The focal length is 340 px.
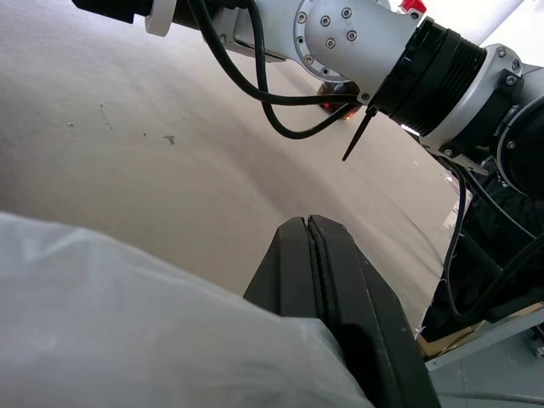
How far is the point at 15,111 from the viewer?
6.51 inches

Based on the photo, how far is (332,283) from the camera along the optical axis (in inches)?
2.79

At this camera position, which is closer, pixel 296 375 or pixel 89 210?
pixel 296 375

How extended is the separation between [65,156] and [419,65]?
189 mm

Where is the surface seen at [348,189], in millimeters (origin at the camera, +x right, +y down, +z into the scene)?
(70, -14, 321)

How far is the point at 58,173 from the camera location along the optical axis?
0.160 metres

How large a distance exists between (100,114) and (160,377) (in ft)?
0.579

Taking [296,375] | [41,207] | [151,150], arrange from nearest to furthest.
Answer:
[296,375] → [41,207] → [151,150]

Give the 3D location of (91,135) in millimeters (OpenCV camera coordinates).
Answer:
(-101, -38, 183)

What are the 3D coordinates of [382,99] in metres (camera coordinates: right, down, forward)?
(0.062, -0.061, 0.194)

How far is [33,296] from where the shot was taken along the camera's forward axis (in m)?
0.078

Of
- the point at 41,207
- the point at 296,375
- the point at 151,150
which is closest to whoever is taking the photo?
the point at 296,375

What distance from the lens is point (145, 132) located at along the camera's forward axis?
0.683 ft

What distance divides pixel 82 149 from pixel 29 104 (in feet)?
0.115

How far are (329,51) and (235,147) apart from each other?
0.322 ft

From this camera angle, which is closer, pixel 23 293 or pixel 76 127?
pixel 23 293

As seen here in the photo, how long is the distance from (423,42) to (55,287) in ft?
0.638

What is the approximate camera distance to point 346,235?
0.277 feet

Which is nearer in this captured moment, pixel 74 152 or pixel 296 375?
pixel 296 375

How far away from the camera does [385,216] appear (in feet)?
1.097

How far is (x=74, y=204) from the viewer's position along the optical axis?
0.509ft

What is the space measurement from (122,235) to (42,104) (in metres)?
0.087

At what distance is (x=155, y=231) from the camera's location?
0.561 feet
